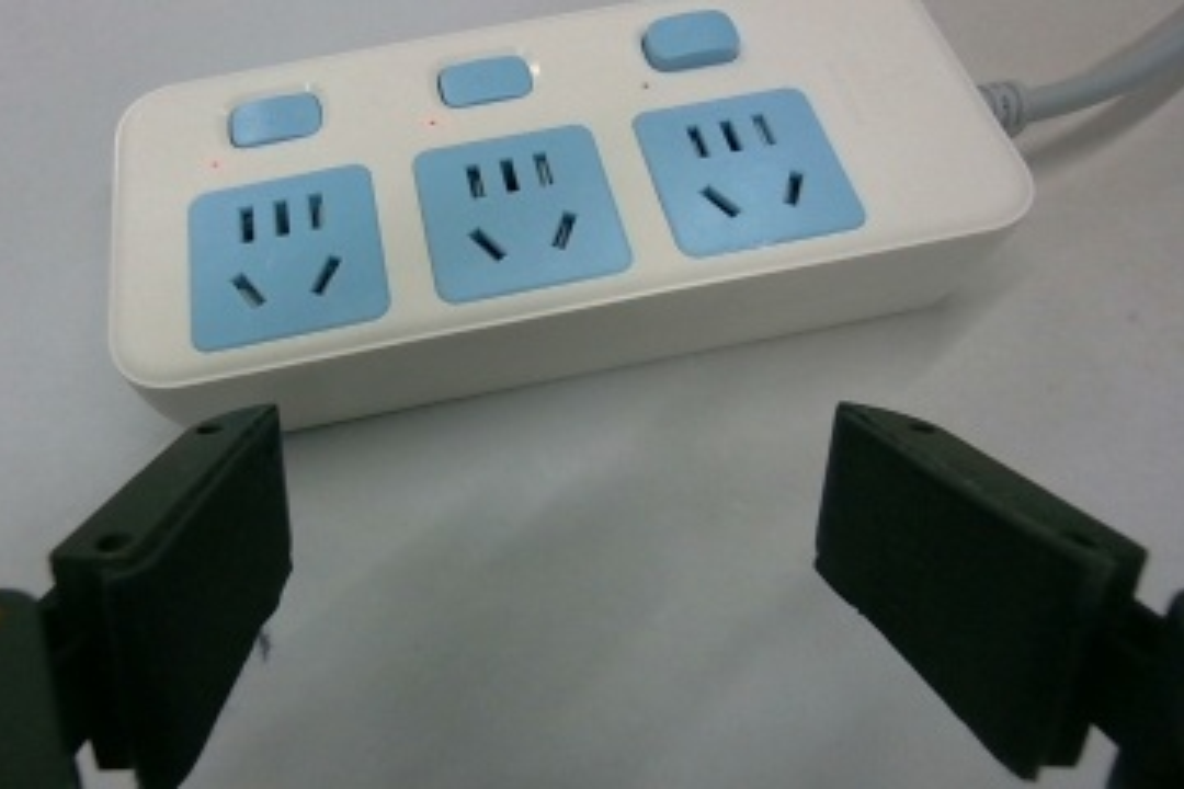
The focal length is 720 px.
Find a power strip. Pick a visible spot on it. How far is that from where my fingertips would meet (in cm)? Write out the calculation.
Where the fingertips would meet: pixel (561, 442), depth: about 11.4 cm
Power strip: pixel (544, 198), depth: about 13.1 cm
Ahead = object depth - fingertip depth = 13.1 - 11.4 = 1.7 cm
Right of the fingertips: about -0.2 cm
Down from the fingertips: about -4.3 cm
Distance = sqrt(ahead^2 + right^2 + down^2) = sqrt(1.7^2 + (-0.2)^2 + (-4.3)^2) = 4.6 cm
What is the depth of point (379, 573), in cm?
13.3
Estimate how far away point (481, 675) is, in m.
0.126
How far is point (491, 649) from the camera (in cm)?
12.7
